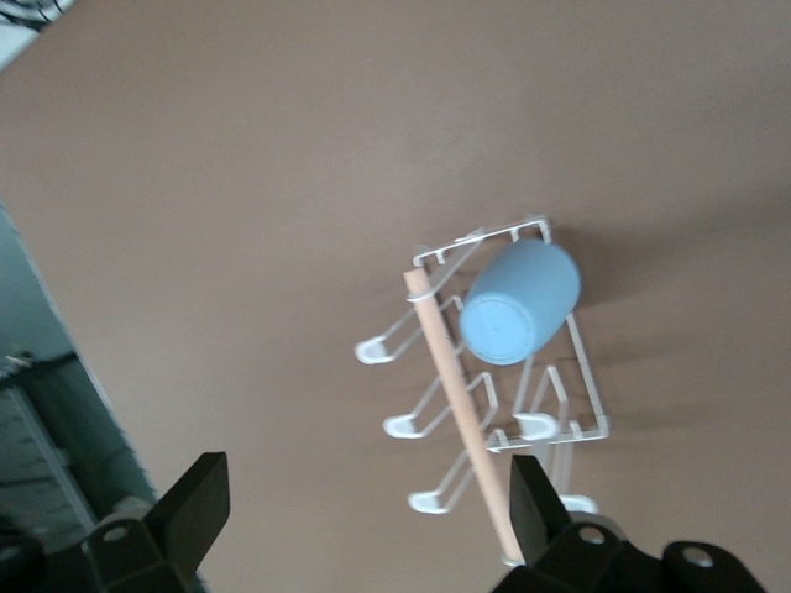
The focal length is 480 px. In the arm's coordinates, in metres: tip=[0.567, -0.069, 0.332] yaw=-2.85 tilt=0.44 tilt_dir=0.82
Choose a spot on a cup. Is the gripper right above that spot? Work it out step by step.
Cup: pixel (519, 300)
Spot straight below the gripper: (483, 320)
Gap right in the picture ≈ 0.023 m
Gap up in the picture ≈ 0.015 m
Picture right, in the arm's axes = (cos(yaw), sin(yaw)) = (cos(-2.85), sin(-2.85)) = (-0.958, -0.287)
Picture up, in the arm's axes = (-sin(yaw), cos(yaw)) = (0.287, -0.958)
Move = gap right × picture right + gap up × picture up = 0.023 × (-0.958, -0.287) + 0.015 × (0.287, -0.958) = (-0.018, -0.021) m
Goal = tip + move = (0.567, -0.069) + (-0.018, -0.021) = (0.549, -0.090) m
Distance to move = √((-0.018)² + (-0.021)²) = 0.028 m
Lined up (within 0.02 m)? 0.028 ≥ 0.02, so no
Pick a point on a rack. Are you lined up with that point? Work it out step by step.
Rack: pixel (592, 393)
Spot straight below the gripper: (483, 320)
Gap right in the picture ≈ 0.076 m
Gap up in the picture ≈ -0.125 m
Picture right, in the arm's axes = (cos(yaw), sin(yaw)) = (cos(-2.85), sin(-2.85)) = (-0.958, -0.287)
Picture up, in the arm's axes = (-sin(yaw), cos(yaw)) = (0.287, -0.958)
Move = gap right × picture right + gap up × picture up = 0.076 × (-0.958, -0.287) + (-0.125) × (0.287, -0.958) = (-0.109, 0.098) m
Goal = tip + move = (0.567, -0.069) + (-0.109, 0.098) = (0.458, 0.029) m
Distance to move = √((-0.109)² + 0.098²) = 0.147 m
Lined up (within 0.02 m)? 0.147 ≥ 0.02, so no
